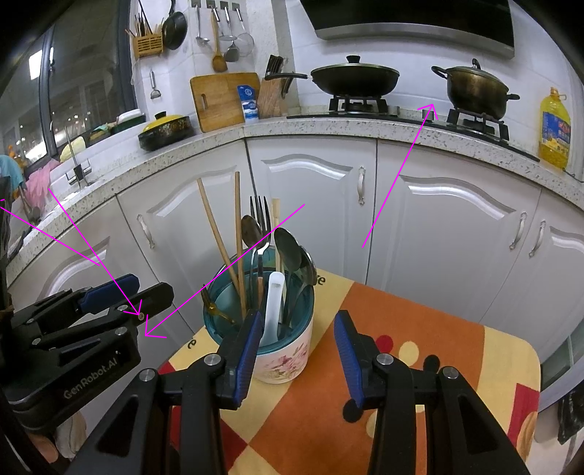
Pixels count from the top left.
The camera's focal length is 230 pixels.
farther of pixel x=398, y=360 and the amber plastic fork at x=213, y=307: the amber plastic fork at x=213, y=307
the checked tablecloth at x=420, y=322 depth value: 0.311 m
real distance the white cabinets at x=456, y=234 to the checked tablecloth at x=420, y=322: 0.314 m
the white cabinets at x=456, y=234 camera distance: 0.468 m
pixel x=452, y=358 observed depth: 0.247 m
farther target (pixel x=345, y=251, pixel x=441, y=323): pixel x=345, y=251
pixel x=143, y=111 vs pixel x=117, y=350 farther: pixel x=143, y=111
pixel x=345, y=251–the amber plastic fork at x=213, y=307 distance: 0.576 m
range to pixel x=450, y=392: 0.056 m
